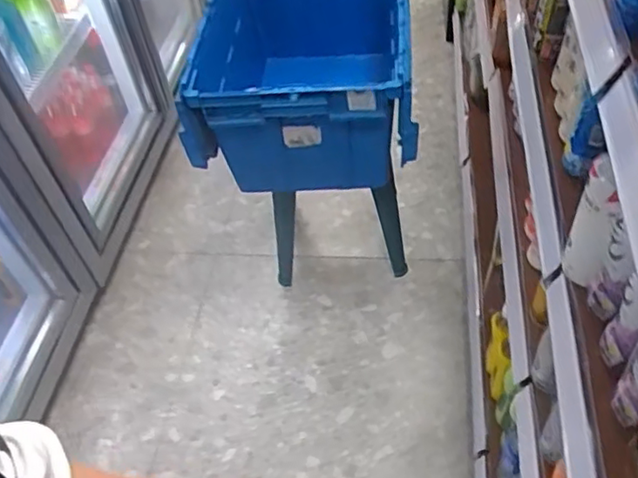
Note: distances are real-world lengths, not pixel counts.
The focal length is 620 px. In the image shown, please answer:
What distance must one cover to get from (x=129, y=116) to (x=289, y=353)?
0.998 m

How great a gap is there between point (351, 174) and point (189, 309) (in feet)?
2.304

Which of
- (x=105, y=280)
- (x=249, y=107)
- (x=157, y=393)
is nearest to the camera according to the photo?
(x=249, y=107)

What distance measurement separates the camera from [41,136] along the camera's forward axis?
1.453 m

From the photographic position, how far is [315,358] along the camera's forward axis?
1.576 metres

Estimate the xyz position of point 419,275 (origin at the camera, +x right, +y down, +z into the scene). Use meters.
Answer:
(0.279, 0.102, 1.691)

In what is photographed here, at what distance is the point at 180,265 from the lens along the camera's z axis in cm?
185.7

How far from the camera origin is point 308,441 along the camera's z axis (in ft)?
4.690

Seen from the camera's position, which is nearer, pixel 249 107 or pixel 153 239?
pixel 249 107

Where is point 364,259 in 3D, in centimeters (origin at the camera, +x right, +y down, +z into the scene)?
(13.4, 5.9, 178.5)

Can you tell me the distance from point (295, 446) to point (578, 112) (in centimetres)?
96.3

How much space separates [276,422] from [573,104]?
97.0cm

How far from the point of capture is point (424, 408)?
1.451 meters

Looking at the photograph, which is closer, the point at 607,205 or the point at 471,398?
the point at 607,205

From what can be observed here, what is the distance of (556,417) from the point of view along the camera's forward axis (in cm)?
85.6

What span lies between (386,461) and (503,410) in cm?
32.1

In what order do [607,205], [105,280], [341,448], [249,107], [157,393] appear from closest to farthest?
[607,205] < [249,107] < [341,448] < [157,393] < [105,280]

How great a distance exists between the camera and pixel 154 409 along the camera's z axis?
1518 mm

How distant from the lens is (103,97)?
2060 mm

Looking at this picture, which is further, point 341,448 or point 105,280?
point 105,280

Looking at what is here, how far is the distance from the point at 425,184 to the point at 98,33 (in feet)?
3.606

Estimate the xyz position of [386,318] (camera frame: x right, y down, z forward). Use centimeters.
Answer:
(18.1, 21.2, 163.1)

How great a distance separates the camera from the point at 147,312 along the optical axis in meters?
1.727
